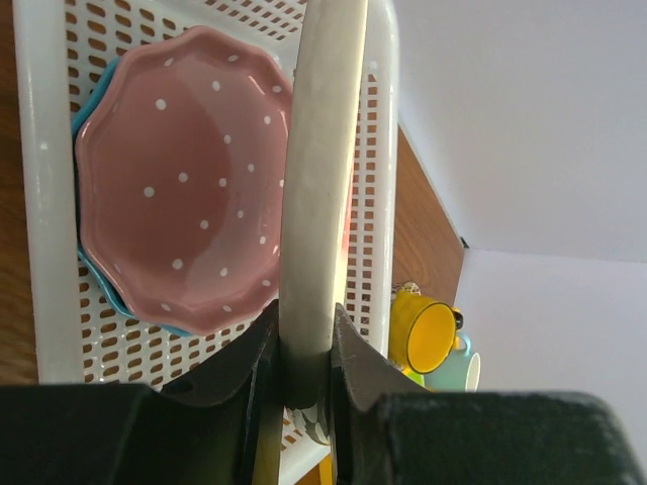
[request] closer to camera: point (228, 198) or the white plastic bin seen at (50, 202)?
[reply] Looks like the white plastic bin seen at (50, 202).
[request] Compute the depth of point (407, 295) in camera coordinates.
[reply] The depth is 476 mm.
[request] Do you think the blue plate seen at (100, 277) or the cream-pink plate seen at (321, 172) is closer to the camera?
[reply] The cream-pink plate, I think.
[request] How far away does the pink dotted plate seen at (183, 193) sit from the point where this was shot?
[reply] Maybe 243 mm.
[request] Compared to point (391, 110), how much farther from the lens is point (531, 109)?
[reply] It's 189 mm deeper.
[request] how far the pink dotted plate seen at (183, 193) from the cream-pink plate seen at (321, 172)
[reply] About 176 mm apart.
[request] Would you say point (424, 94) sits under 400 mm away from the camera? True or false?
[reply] False.
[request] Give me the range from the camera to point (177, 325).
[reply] Close to 241 mm.
